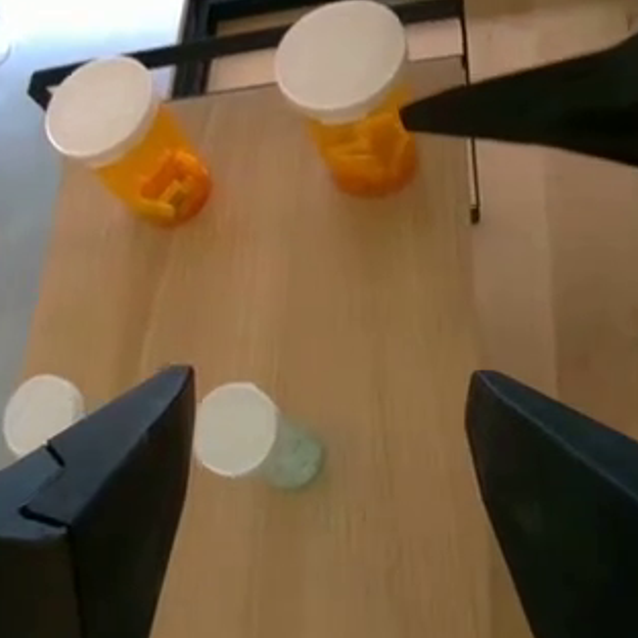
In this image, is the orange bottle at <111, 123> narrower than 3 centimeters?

No.

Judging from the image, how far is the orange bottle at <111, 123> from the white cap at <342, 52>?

About 9.6 centimeters, straight-line.

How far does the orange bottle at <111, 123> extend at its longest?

I'd say 7.7 centimeters.

